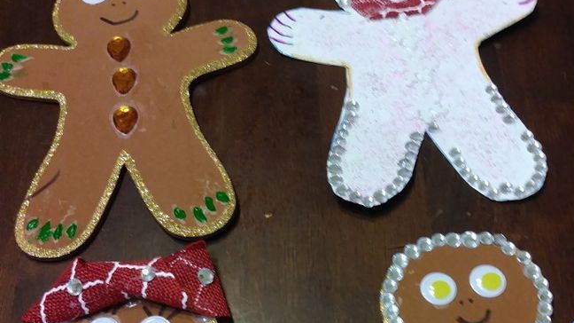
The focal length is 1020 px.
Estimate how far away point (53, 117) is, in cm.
47.7
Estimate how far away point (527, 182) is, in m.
0.45
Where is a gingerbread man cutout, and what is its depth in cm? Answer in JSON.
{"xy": [414, 70], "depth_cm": 47.2}
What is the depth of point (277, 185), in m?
0.46
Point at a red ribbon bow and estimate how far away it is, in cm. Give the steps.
Pixel: (133, 282)
Endpoints: (23, 316), (216, 277)
Size in pixels = √((216 - 23)² + (316 - 277)²) = 197 px
True size ≈ 8.0 cm
Depth = focal length · true size / size in pixels = 1020 · 8.0 / 197 = 41.4 cm
